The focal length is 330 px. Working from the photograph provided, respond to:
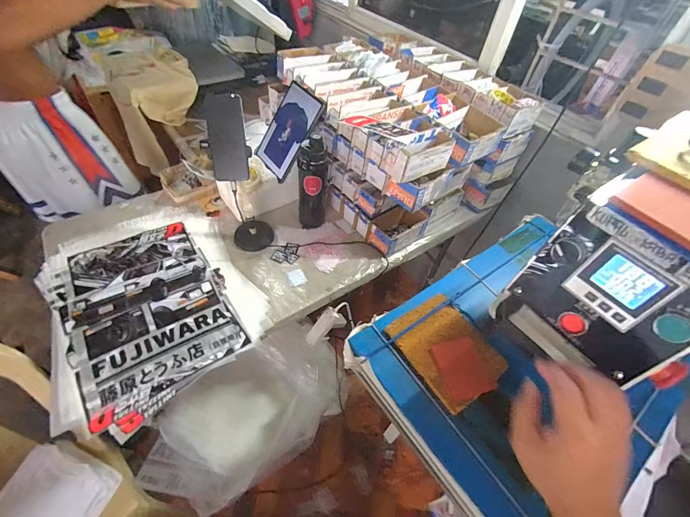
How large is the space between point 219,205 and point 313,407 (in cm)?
69.2

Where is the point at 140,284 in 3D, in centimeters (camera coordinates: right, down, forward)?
(-50.4, 6.5, 81.4)

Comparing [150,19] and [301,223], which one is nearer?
[301,223]

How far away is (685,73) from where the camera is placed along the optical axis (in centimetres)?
73.6

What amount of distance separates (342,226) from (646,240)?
76.6 centimetres

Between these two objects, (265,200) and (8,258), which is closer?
(265,200)

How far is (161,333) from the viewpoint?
733mm

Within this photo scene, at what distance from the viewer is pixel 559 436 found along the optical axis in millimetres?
295

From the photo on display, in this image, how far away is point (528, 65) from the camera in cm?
109.2

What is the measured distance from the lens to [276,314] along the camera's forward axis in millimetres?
798

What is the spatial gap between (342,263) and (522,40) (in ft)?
2.99

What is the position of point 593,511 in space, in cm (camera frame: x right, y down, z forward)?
(20.7, 21.0, 27.5)

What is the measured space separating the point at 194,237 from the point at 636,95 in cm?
118.9

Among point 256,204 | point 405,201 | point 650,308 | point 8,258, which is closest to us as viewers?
point 650,308

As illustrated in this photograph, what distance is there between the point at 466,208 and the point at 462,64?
497 millimetres

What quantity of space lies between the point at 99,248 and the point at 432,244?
94.2cm

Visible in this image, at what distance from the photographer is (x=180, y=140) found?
1.30m

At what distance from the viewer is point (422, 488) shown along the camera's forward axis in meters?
1.21

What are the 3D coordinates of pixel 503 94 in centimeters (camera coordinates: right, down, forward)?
(46.6, -48.3, 97.0)

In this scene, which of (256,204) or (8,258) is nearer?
(256,204)

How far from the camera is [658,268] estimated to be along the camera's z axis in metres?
0.31

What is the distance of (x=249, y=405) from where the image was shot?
39.02 inches

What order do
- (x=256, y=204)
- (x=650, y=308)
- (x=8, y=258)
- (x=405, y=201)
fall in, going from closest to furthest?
1. (x=650, y=308)
2. (x=405, y=201)
3. (x=256, y=204)
4. (x=8, y=258)
